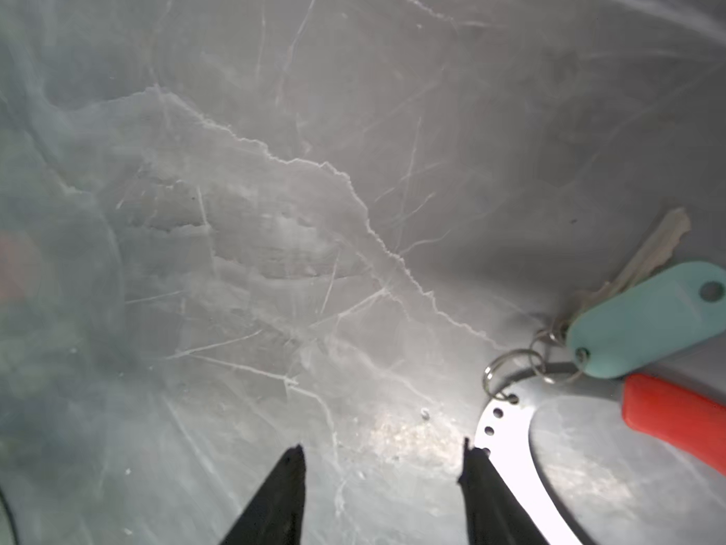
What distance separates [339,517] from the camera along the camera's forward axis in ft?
0.602

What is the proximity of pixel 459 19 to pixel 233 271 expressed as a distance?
157mm

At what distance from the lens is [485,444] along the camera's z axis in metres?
0.139

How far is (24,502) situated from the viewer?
0.404 meters

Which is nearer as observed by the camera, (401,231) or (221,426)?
(401,231)

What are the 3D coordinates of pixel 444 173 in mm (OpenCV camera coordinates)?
(32, -37, 136)

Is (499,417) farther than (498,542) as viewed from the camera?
Yes

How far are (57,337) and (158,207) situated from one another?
0.612 ft

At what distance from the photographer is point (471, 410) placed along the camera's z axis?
0.142 m

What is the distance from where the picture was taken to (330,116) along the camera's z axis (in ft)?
0.519

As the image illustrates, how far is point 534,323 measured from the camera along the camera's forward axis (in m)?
0.126

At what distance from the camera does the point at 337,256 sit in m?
0.165

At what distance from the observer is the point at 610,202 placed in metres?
0.110

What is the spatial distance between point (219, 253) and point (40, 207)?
0.216 metres

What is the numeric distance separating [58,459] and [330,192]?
1.250ft

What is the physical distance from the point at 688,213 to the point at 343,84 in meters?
0.133

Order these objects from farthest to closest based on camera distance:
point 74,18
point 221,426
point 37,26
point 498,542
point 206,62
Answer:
point 37,26, point 74,18, point 221,426, point 206,62, point 498,542

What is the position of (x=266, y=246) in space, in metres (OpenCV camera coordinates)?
(-0.050, -0.013, 0.187)

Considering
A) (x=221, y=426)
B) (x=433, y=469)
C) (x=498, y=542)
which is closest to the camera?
(x=498, y=542)

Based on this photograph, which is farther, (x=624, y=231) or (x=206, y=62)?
(x=206, y=62)

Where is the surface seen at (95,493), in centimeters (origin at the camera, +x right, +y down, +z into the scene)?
(-22.7, 17.6, 31.7)

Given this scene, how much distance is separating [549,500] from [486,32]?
16.3cm

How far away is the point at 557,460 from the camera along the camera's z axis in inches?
5.03
